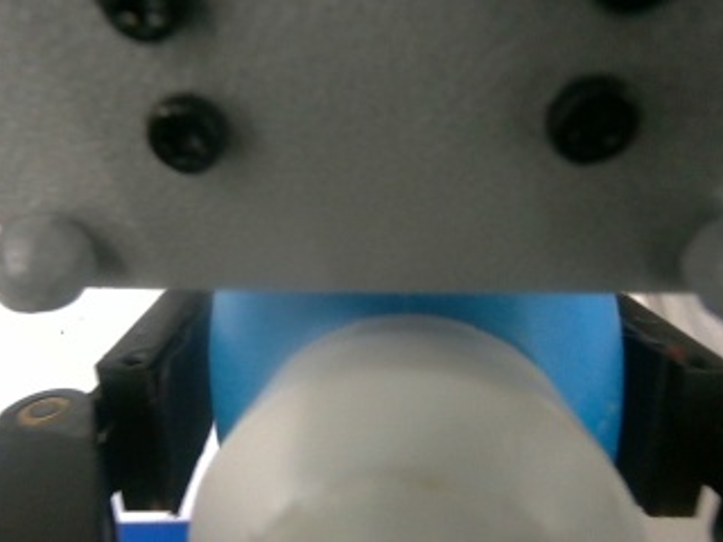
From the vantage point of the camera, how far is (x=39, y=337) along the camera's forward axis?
31.4 centimetres

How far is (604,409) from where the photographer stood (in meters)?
0.08

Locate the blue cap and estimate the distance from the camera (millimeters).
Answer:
(414, 303), 72 millimeters

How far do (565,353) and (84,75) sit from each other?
0.07 meters

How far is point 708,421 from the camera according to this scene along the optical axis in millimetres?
75

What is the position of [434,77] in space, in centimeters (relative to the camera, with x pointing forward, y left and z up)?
(4.4, -0.6, 1.7)

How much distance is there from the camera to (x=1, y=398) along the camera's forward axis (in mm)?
322

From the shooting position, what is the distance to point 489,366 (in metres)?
0.06

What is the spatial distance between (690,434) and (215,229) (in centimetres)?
7.5

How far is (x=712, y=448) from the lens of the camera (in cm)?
7.6

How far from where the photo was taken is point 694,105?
0.04 meters

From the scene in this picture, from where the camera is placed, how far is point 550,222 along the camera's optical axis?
5.3cm

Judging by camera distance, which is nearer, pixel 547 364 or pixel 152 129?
pixel 152 129

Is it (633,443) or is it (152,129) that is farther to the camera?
(633,443)

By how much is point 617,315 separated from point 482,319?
0.03 m

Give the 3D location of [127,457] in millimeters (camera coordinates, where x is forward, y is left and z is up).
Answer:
(74, 36, -29)

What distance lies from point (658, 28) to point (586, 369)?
0.171 ft
